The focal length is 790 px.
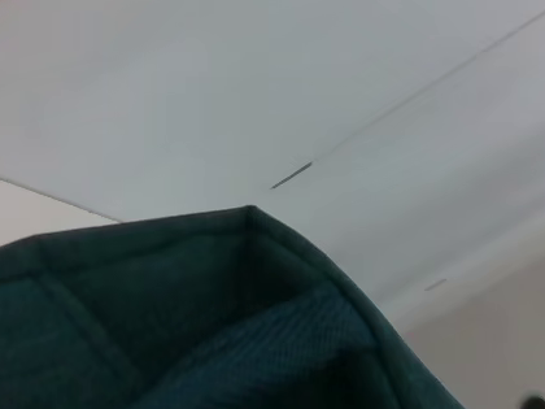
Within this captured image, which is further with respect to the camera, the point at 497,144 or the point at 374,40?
the point at 497,144

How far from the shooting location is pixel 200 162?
2.006ft

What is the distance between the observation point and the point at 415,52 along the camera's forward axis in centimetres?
61.3

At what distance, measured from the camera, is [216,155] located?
611mm

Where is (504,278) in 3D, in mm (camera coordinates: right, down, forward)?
(494, 158, 1706)

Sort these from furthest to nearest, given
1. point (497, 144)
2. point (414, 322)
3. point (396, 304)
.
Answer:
point (414, 322) → point (396, 304) → point (497, 144)

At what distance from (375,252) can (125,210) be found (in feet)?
1.651

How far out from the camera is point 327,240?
0.921 metres

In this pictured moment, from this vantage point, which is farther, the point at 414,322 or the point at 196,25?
the point at 414,322

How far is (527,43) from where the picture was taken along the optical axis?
2.273 feet

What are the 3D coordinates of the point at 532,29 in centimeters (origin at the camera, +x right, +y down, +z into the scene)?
(21.8, -14.7, 67.2)

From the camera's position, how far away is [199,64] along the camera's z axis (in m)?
0.494

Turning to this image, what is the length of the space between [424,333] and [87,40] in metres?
1.436

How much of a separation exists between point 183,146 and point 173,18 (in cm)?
14.7

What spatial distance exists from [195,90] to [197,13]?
77mm

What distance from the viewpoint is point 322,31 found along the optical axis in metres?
0.525

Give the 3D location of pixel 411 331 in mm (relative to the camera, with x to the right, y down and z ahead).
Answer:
(307, 280, 1749)

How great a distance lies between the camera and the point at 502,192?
3.553 ft

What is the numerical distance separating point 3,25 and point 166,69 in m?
0.115

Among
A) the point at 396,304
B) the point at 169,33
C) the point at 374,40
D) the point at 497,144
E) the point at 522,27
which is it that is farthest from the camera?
the point at 396,304

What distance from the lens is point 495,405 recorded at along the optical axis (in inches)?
66.32

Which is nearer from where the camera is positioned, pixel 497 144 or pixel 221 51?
pixel 221 51

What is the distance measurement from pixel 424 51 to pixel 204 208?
9.00 inches
